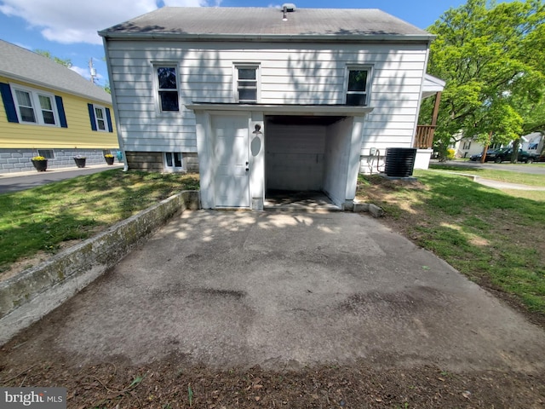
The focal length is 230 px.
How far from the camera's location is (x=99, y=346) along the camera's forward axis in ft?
5.99

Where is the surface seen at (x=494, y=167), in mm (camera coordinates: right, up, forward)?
(16692, 2787, 17141)

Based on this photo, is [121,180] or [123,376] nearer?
[123,376]

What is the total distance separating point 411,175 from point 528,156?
28.3 metres

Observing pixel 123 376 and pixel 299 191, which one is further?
pixel 299 191

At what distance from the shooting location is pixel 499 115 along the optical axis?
1273 cm

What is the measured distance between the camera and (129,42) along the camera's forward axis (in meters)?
7.63

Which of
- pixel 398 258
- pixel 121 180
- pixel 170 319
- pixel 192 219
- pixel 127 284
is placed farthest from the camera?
pixel 121 180

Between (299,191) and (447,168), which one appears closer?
(299,191)

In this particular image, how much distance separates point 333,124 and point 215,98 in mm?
4273

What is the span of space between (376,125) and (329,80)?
2.36m

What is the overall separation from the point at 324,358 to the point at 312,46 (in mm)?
9007

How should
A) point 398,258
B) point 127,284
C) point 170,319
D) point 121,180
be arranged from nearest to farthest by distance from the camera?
point 170,319
point 127,284
point 398,258
point 121,180

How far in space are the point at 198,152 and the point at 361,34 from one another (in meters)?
6.84

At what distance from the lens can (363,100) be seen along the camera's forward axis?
8.26m

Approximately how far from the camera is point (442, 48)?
1536 centimetres

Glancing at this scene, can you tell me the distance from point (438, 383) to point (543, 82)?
751 inches

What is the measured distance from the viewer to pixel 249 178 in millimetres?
5535

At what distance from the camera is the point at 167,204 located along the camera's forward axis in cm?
462

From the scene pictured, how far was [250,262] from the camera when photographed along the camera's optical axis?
3.27m

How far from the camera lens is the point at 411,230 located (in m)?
4.42

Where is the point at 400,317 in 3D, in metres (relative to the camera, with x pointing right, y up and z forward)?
(1.24, -1.09, 2.21)

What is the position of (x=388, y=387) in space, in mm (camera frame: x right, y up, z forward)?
(783, -1230, 1534)
